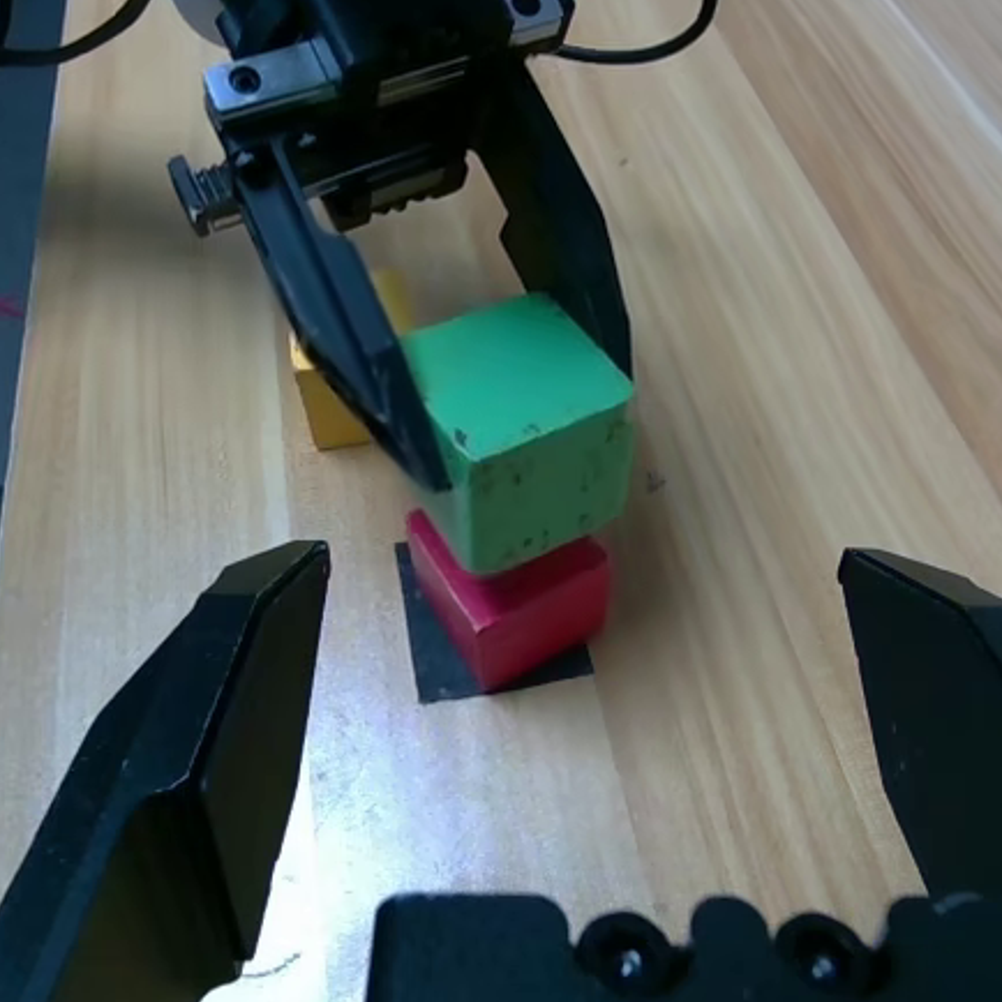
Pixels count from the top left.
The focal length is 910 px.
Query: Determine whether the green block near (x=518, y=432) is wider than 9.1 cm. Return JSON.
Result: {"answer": false}
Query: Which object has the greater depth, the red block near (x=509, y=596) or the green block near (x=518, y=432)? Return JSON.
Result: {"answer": "red block"}
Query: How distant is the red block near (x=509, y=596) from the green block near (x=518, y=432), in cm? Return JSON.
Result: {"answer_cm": 5.5}
